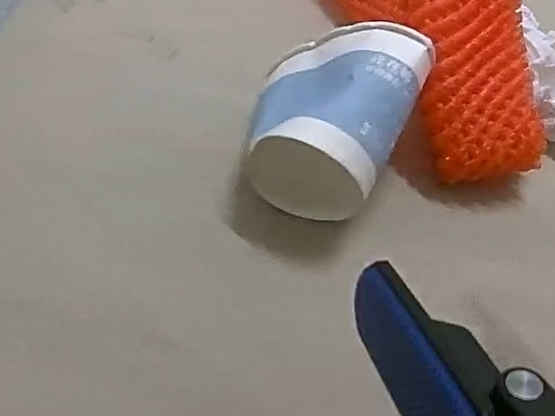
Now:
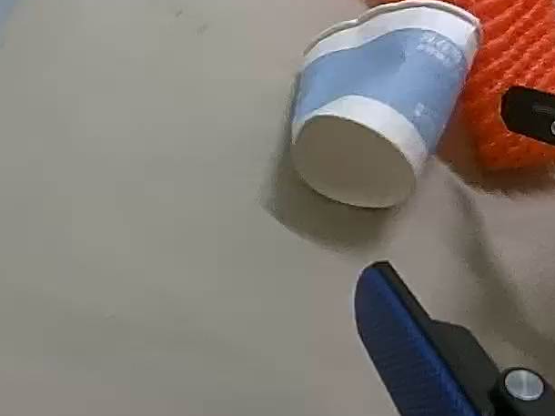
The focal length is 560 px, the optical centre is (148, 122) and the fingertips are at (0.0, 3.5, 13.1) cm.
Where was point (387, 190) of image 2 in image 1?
[338, 204]
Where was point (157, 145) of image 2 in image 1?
[126, 164]
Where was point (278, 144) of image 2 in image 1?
[238, 162]
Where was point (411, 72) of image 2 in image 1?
[359, 93]
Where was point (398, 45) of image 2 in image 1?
[347, 68]
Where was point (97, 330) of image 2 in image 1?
[75, 337]
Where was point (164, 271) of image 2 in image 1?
[132, 283]
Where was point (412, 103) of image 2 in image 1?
[358, 122]
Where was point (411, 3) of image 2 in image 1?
[364, 26]
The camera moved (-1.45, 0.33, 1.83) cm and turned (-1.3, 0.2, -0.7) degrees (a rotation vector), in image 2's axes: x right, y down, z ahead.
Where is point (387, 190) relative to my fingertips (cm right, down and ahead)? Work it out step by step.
In image 1: (338, 204)
Lens distortion: too large to triangulate
Estimated depth ≈ 19.1 cm
Right of the camera ≈ 8.8 cm
Down from the camera ≈ 2.5 cm
Offset = (right, down, depth) - fingertips = (8.8, 2.5, 19.1) - (0.0, 3.5, 13.1) = (8.8, -1.0, 6.0) cm
Between the fingers? no
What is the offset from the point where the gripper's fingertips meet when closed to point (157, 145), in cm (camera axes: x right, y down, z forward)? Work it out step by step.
In image 1: (126, 164)
Lens distortion: small
Without the rotation = (126, 164) rotated by (1.3, -0.2, 0.7) degrees = (124, 151)
Shift in x = 124 - 157 = -33 px
Pixels from centre = 124 - 148 = -24 px
Depth = (focal length × move right - pixels from centre × move ahead) / shift = (560 × (-1.45) - (-24) × 1.83) / (-33) = (-812 - (-43.92)) / (-33) = -768.08 / (-33) = 23.3 cm
Right of the camera = (x - centre x) × depth / focal length = (157 - 148) × 23.3 / 560 = 0.4 cm
Down from the camera = (y - centre y) × depth / focal length = (145 - 122) × 23.3 / 560 = 1.0 cm
Offset = (right, down, depth) - fingertips = (0.4, 1.0, 23.3) - (0.0, 3.5, 13.1) = (0.4, -2.5, 10.2) cm
Between the fingers? no
